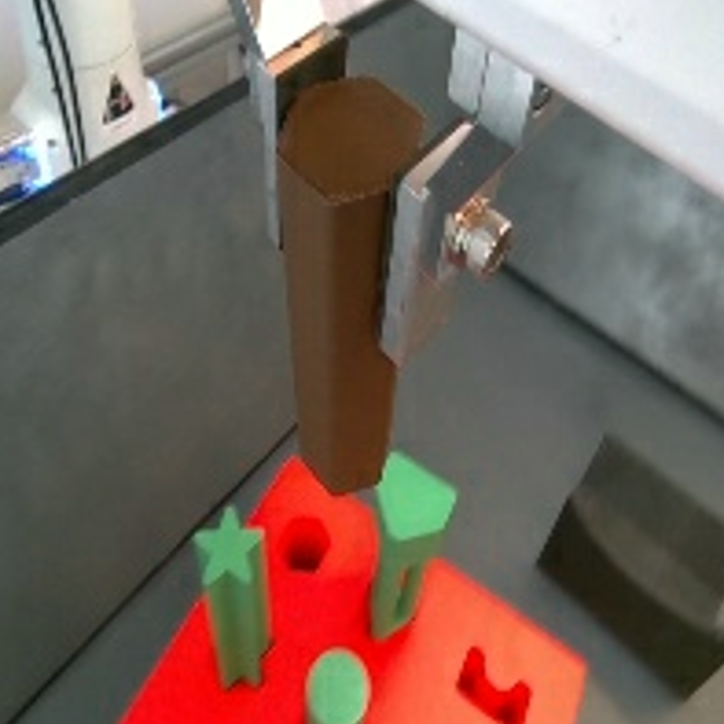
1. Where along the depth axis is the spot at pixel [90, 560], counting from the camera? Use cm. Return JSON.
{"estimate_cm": 39.4}
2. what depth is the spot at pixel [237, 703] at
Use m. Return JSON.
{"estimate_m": 0.338}
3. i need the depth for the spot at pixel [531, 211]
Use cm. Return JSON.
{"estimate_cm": 65.0}
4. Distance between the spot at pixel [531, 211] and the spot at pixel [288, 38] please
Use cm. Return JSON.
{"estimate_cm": 55.9}
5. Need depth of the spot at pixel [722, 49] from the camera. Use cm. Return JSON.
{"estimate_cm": 6.4}
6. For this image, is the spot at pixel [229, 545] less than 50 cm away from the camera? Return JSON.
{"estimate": true}
